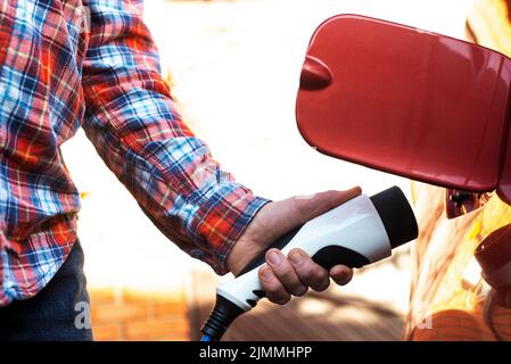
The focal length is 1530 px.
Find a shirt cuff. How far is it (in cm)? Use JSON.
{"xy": [223, 223], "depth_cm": 183.2}
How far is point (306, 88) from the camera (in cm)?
151.8
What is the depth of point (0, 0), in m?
1.641
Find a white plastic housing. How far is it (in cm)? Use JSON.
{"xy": [319, 236], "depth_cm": 170.1}
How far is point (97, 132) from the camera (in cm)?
190.5
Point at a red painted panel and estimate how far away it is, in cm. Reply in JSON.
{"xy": [405, 101], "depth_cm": 150.2}
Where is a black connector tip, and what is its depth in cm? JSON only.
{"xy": [396, 216], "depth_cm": 165.2}
